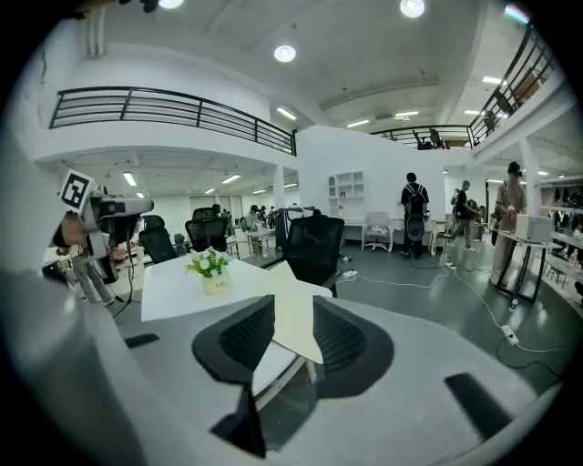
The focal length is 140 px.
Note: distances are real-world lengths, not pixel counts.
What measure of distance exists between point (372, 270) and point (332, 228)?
5.221 feet

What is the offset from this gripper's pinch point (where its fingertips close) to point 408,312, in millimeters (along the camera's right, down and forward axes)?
(1158, 781, 895)

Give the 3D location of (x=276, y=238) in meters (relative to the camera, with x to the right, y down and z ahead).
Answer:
(-0.421, 0.242, 3.413)

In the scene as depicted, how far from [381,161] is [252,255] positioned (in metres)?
3.90

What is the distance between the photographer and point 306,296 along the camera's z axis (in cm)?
47.7

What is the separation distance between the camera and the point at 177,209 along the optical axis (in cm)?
557.5

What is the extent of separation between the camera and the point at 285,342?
280 mm

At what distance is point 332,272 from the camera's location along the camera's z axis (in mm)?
825

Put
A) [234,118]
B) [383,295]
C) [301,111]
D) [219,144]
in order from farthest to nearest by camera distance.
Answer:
[301,111]
[234,118]
[219,144]
[383,295]

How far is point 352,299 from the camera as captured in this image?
139.1 centimetres

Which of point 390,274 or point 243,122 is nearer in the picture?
point 390,274

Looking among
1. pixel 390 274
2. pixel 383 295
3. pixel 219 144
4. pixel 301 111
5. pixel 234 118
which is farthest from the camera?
pixel 301 111

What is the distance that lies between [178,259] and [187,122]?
2.99 metres

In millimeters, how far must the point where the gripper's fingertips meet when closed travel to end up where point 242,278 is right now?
618

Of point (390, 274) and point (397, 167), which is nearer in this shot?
point (390, 274)

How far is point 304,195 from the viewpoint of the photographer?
421.7cm

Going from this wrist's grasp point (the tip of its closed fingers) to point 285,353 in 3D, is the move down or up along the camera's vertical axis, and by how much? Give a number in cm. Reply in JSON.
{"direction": "down", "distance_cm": 23.5}

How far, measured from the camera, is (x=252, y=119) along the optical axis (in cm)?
310.1

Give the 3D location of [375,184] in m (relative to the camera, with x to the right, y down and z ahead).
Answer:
(1.956, -1.069, 2.885)

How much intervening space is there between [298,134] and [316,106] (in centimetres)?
278.8

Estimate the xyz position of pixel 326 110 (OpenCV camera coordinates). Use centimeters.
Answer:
(161.4, -576.5, 532.6)

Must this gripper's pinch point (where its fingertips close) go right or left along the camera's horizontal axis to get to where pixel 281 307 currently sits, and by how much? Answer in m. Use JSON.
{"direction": "left", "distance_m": 0.034}

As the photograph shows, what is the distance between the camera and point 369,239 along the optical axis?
3.15 meters

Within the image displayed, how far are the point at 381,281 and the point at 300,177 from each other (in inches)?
145.93

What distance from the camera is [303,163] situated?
13.459ft

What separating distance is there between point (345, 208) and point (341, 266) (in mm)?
1714

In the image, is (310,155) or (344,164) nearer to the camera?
(344,164)
